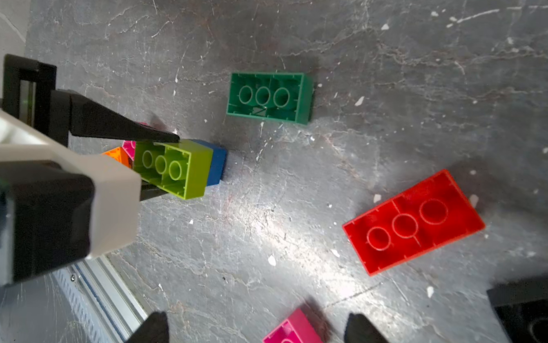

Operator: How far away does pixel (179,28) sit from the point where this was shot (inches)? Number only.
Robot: 11.1
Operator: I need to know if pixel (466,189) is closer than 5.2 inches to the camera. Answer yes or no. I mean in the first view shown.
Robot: No
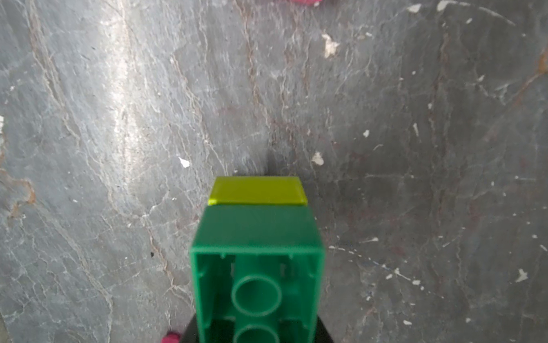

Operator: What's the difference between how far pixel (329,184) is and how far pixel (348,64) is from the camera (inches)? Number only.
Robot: 1.0
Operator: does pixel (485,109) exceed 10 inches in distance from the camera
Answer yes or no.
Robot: No
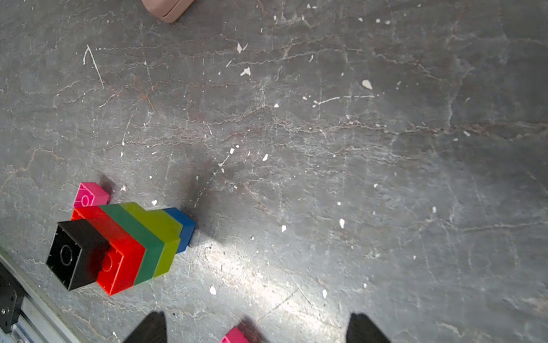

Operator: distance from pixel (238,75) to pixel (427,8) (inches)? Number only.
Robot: 6.4
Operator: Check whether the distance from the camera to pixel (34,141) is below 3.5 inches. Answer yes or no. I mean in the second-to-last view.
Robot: No
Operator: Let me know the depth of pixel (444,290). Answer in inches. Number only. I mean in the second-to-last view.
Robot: 7.8
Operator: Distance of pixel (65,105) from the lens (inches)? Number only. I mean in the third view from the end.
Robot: 6.2
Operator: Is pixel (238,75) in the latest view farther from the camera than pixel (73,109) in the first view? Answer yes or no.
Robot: Yes
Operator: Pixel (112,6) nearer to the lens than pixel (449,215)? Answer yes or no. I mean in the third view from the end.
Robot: No
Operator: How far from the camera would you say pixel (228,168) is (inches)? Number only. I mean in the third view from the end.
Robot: 10.1
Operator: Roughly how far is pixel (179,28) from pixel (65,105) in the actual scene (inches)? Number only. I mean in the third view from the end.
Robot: 6.5
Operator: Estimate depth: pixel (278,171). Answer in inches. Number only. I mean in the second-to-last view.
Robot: 6.0
